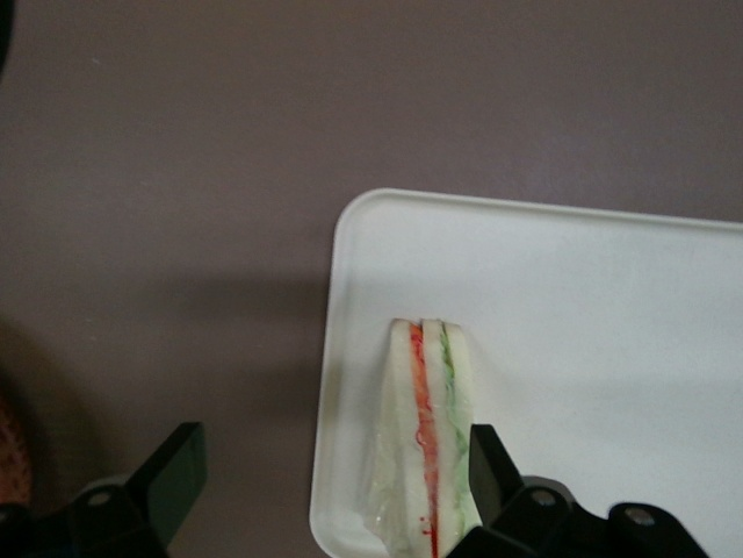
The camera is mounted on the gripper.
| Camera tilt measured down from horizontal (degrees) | 83 |
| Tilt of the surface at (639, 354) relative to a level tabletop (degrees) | 0 |
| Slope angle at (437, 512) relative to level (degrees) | 51 |
